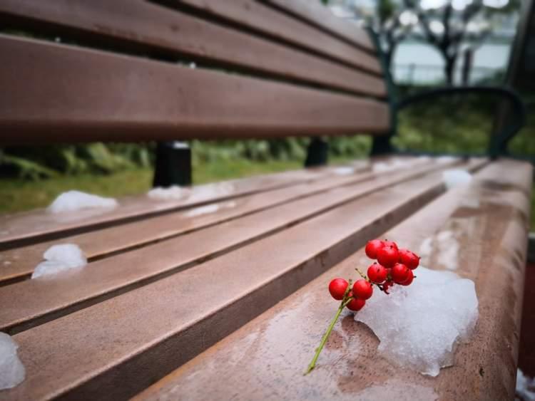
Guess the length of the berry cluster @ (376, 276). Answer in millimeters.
I make the berry cluster @ (376, 276) about 63 mm.
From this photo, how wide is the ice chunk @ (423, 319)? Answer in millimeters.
It's about 40 mm across.
